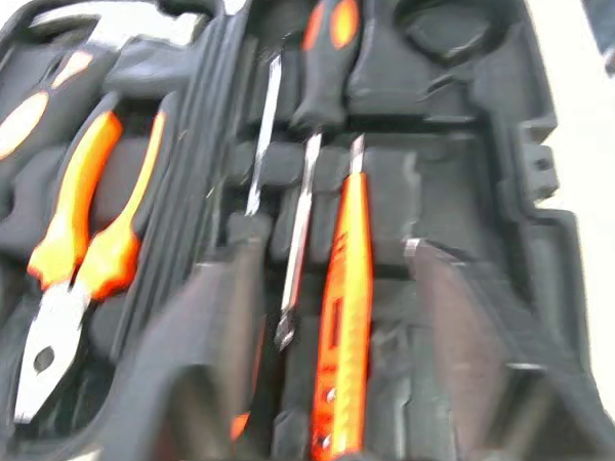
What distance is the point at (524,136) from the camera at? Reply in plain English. In this image, the depth of the point at (524,136) is roughly 15.9 cm.
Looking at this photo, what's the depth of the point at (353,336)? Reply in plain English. Seen from the camera, the point at (353,336) lies at a depth of 13.9 cm.
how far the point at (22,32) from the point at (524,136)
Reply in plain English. The segment joining the point at (22,32) and the point at (524,136) has a length of 27.8 cm.
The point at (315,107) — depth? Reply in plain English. Looking through the camera, the point at (315,107) is about 18.3 cm away.
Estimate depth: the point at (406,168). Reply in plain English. Looking through the camera, the point at (406,168) is about 16.5 cm away.
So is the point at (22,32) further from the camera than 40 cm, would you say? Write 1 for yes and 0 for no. 0
